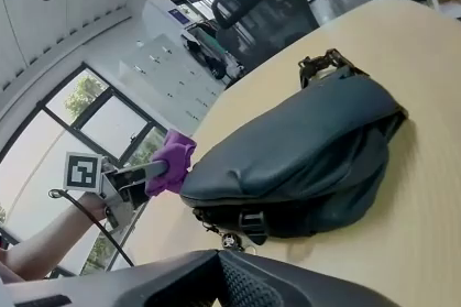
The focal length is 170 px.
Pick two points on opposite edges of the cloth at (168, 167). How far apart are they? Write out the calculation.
Actual size ≈ 14.3 cm
Endpoints: (158, 195), (181, 134)
Apparent size = √((181 − 158)² + (195 − 134)²) = 65 px
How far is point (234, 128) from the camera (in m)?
0.491
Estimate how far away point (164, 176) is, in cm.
33.2
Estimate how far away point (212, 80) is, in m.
2.466
